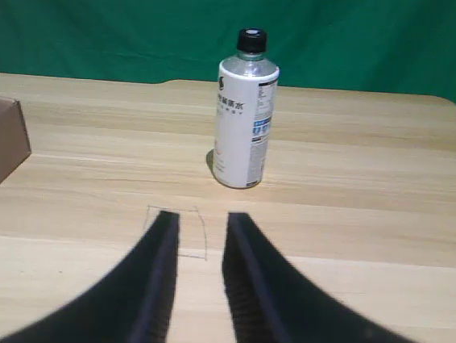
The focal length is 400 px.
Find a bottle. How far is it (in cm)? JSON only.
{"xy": [248, 77], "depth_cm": 40.9}
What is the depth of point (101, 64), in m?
0.733
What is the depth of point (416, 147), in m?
0.599
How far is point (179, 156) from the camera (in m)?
0.547
